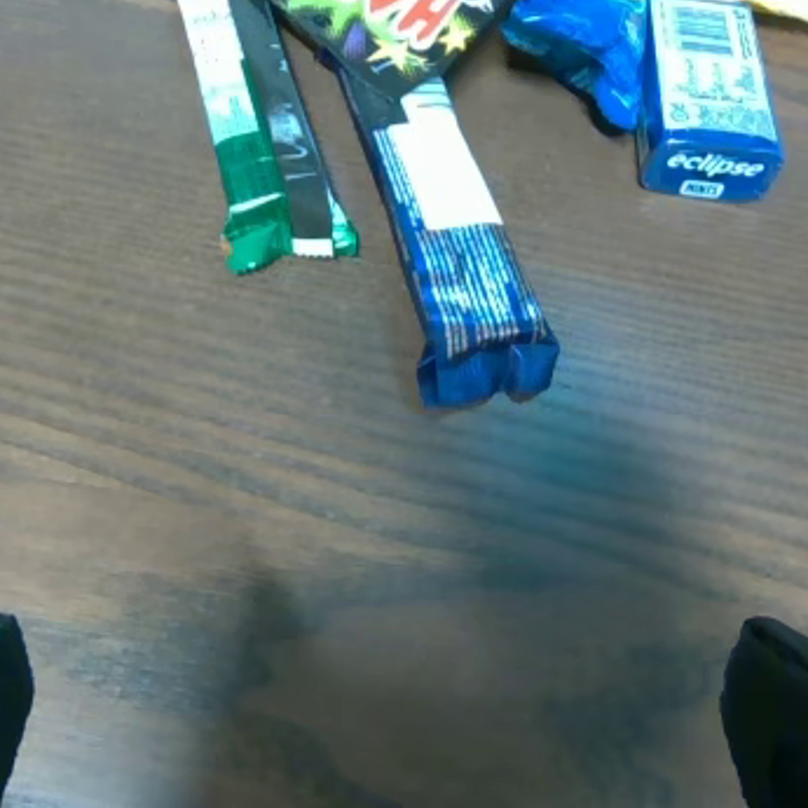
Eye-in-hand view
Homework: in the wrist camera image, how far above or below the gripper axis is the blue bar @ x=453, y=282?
up by 0.009 meters
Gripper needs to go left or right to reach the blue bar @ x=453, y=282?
right
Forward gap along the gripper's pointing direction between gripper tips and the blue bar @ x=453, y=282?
0.120 meters
